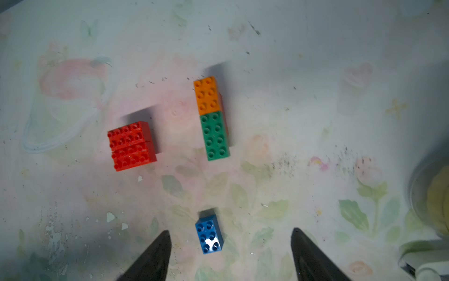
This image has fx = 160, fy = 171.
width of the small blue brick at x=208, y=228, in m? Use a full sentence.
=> The true width of the small blue brick at x=208, y=228 is 0.035 m.
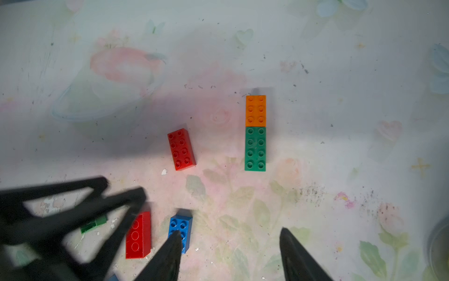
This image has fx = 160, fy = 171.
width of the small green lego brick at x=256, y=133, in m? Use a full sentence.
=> The true width of the small green lego brick at x=256, y=133 is 0.031 m.
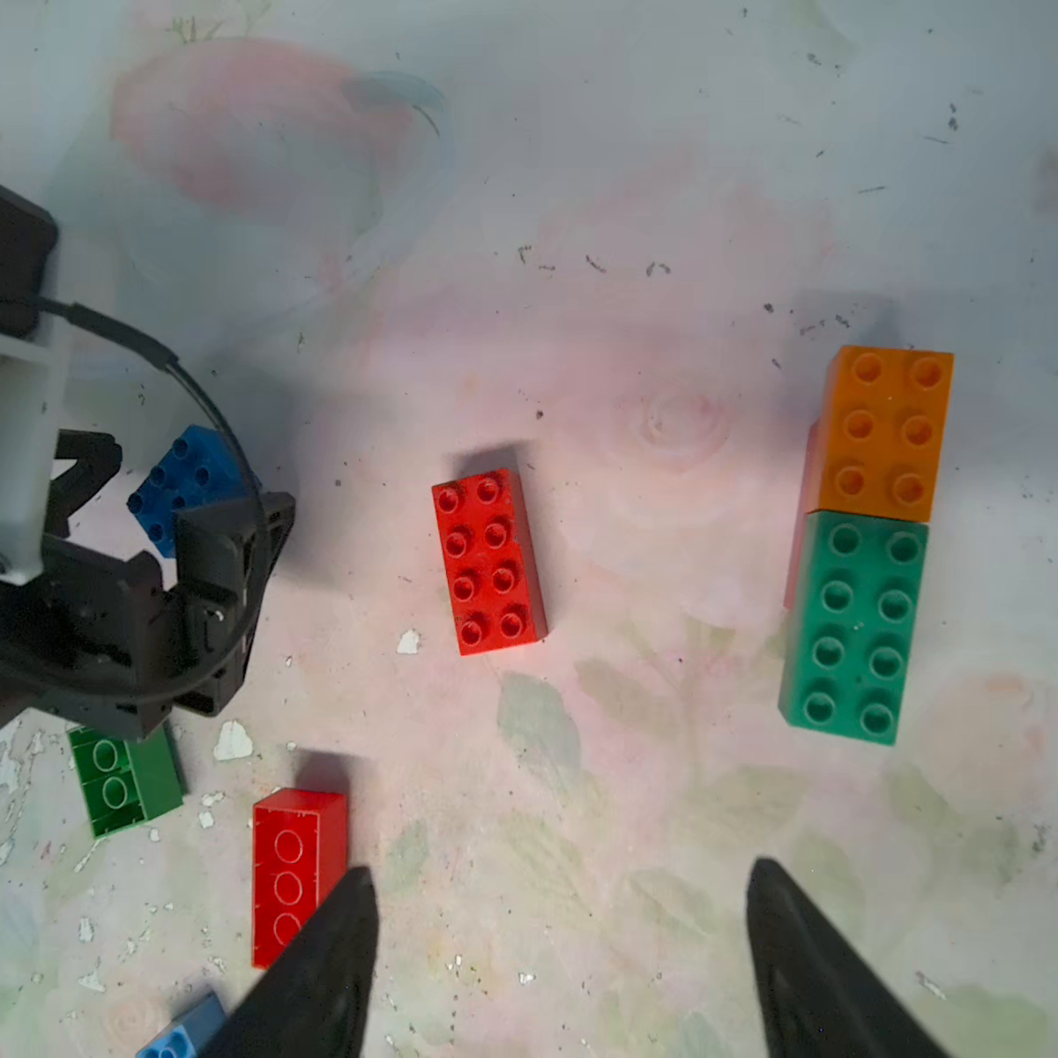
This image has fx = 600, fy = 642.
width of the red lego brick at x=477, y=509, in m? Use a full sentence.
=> The true width of the red lego brick at x=477, y=509 is 0.035 m.
